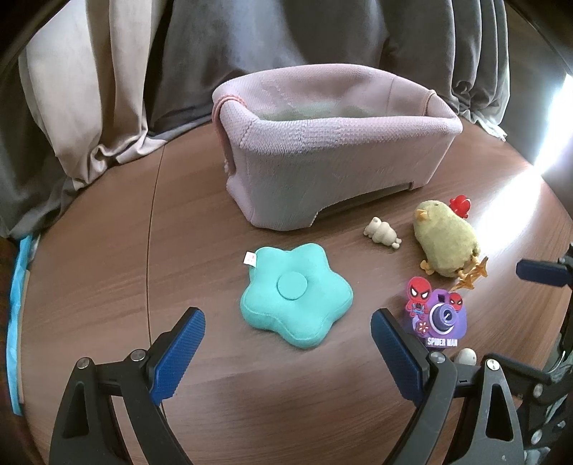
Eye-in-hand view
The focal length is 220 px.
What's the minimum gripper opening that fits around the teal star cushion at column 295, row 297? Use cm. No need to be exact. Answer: About 7 cm
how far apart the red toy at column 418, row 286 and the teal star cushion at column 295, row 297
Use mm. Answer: About 93 mm
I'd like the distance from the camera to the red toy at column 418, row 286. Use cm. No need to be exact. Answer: About 14 cm
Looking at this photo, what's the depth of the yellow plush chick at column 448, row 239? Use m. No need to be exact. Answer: About 0.14 m
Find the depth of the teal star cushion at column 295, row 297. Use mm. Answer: About 142 mm
